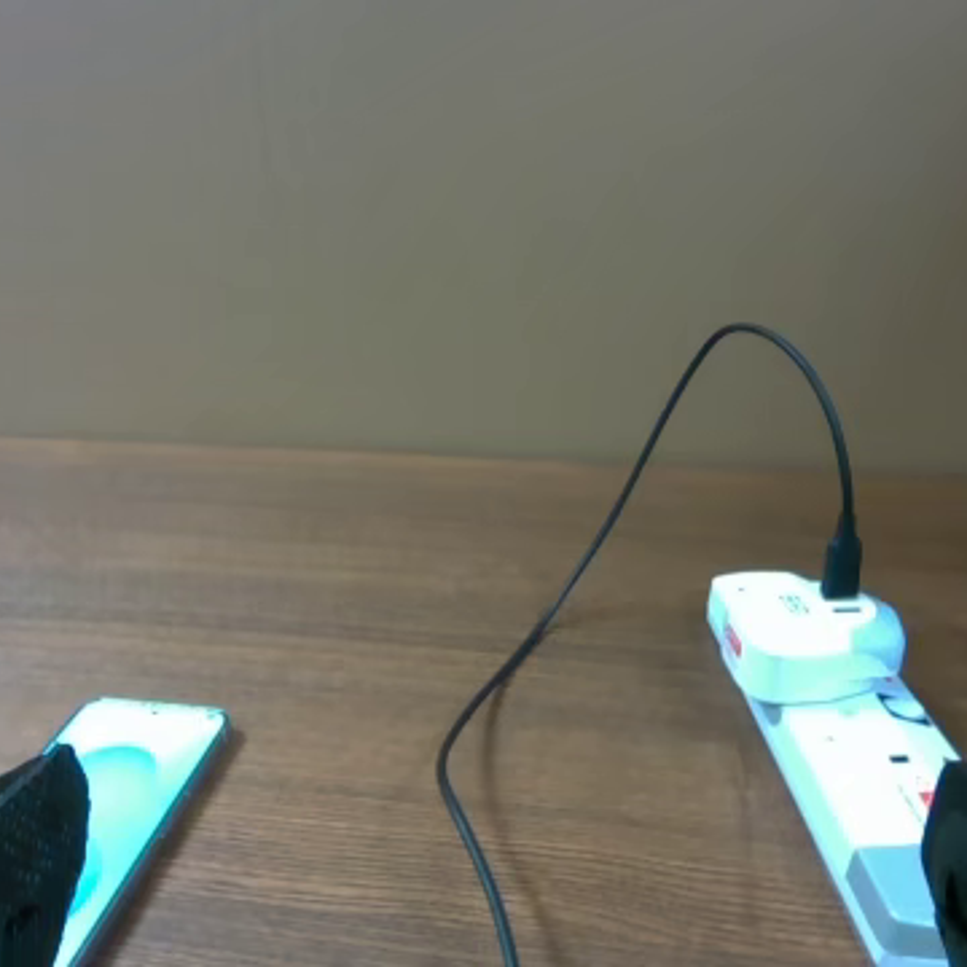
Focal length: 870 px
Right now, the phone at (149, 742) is 30.9 cm from the gripper tips.
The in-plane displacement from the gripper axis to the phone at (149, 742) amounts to 14.9 cm to the left and 17.5 cm down.
